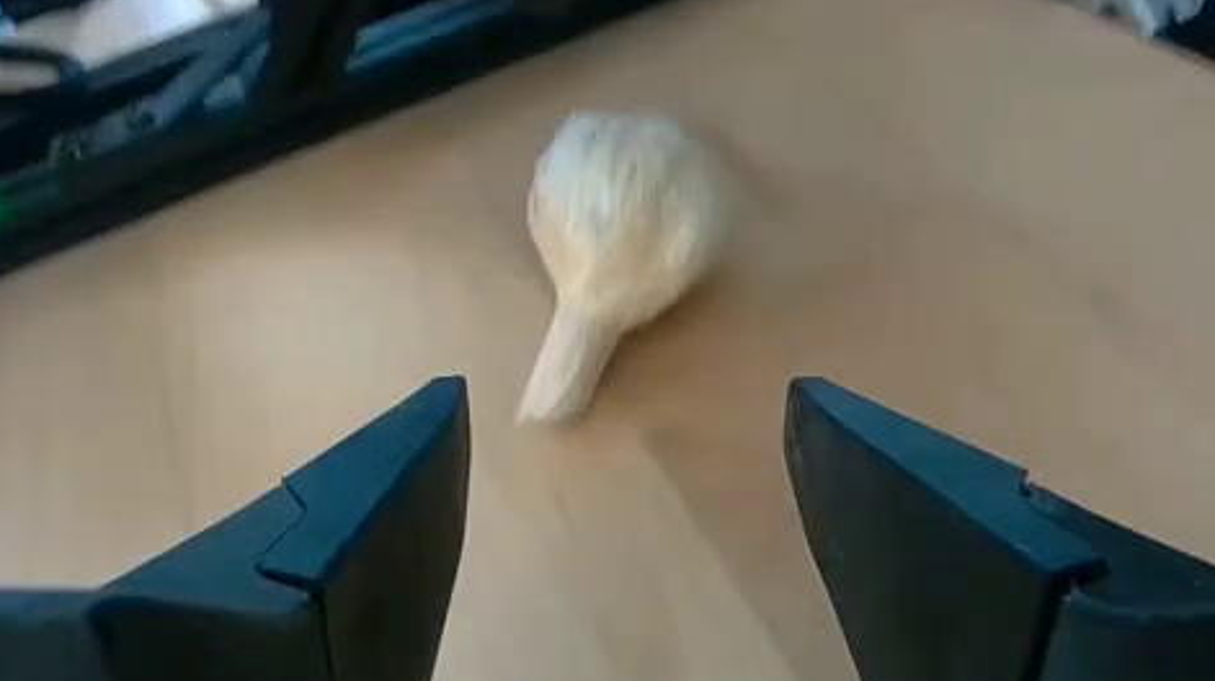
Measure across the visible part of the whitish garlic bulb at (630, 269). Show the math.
True size ≈ 3.3 cm
Opposite edges: (548, 266), (703, 272)
Size in the image = √((703 - 548)² + (272 - 266)²) = 155 px
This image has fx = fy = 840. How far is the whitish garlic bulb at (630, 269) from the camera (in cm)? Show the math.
Distance = focal length × true size / size in the image = 840 × 3.3 / 155 = 17.9 cm
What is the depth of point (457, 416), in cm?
9.3
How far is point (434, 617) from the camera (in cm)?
8.6
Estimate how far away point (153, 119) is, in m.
0.251
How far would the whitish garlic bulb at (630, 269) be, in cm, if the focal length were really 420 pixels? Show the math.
Distance = focal length × true size / size in the image = 420 × 3.3 / 155 = 8.9 cm
